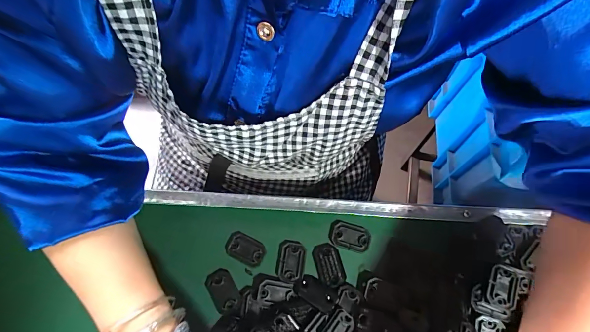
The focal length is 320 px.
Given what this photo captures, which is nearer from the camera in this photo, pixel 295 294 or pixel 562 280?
pixel 562 280

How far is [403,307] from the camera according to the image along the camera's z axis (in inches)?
12.70

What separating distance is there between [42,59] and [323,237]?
296mm

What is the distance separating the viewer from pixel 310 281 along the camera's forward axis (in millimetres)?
340

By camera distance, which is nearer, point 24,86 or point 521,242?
point 24,86

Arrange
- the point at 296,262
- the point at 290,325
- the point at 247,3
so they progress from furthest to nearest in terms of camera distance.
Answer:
1. the point at 296,262
2. the point at 290,325
3. the point at 247,3

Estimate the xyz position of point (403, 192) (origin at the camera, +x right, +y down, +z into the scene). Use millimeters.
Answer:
(360, 88, 1069)

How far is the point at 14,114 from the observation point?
227 mm

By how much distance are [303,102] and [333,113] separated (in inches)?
1.62

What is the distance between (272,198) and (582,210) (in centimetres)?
27.6

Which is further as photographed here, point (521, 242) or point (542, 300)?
point (521, 242)

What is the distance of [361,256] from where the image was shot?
0.352m

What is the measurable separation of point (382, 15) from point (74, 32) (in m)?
0.189

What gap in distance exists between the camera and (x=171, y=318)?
245mm

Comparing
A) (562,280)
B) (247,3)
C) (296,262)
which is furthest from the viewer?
(296,262)

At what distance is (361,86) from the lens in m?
0.245

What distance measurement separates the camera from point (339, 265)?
1.140 ft

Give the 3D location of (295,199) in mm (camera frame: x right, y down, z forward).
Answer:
(0, 40, 380)

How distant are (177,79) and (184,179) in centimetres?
30.1

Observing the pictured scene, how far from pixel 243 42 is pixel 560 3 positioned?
7.35 inches

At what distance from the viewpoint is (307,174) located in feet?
1.464

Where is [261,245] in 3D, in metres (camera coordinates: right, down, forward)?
(-0.038, 0.089, 0.358)

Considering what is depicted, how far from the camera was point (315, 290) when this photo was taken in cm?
33.3
